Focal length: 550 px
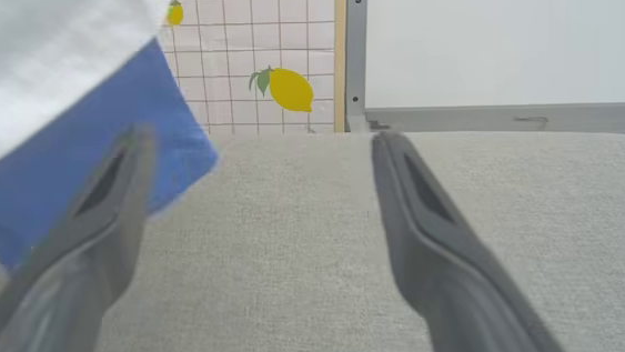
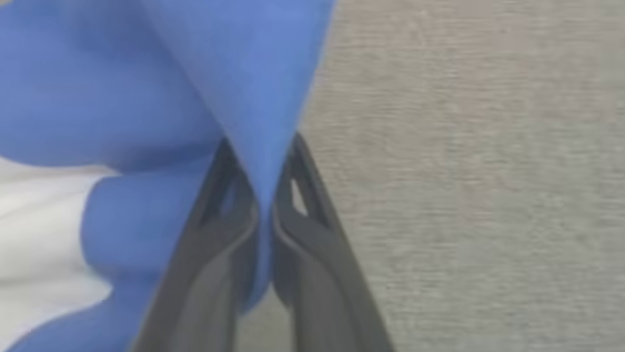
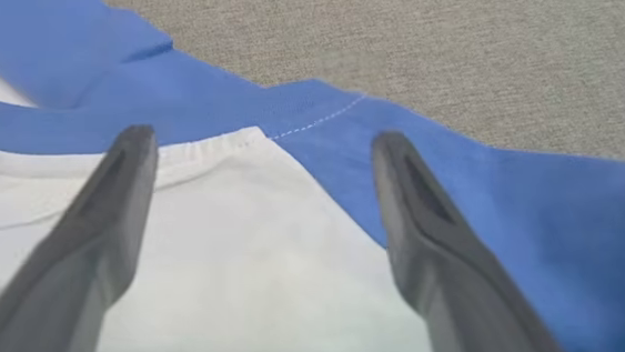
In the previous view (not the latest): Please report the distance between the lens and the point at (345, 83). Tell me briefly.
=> 22.4 cm from the camera.
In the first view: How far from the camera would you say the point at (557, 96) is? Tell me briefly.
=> Roughly 123.0 cm.
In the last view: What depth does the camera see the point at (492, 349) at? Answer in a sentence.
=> Its depth is about 7.4 cm.
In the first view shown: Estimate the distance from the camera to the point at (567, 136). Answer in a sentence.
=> The camera is 53.8 cm from the point at (567, 136).
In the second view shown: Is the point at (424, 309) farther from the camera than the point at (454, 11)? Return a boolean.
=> False
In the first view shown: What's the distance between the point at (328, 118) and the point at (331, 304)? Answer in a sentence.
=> My estimate is 74.3 cm.
